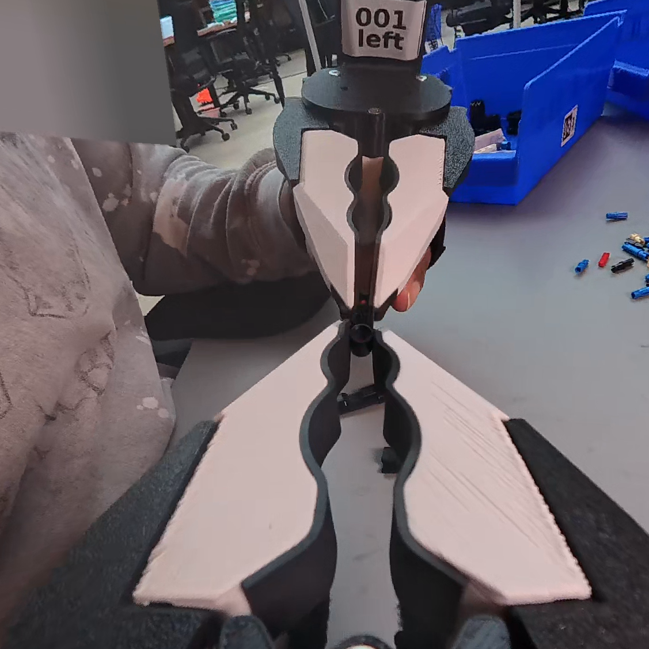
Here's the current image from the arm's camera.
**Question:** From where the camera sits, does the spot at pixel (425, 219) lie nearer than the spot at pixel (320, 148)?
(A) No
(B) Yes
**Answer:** B

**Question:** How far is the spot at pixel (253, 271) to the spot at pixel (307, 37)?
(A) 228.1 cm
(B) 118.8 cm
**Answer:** A

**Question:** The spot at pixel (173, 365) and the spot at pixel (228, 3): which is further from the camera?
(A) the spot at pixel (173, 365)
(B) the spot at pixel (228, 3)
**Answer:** B

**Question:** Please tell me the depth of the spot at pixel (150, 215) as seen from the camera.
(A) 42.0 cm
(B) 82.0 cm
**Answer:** A

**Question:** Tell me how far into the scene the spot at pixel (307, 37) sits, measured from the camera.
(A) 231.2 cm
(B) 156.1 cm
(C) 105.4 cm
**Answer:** A

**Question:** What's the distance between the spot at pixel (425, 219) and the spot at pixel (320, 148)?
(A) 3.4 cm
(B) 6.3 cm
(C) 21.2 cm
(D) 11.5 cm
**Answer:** B

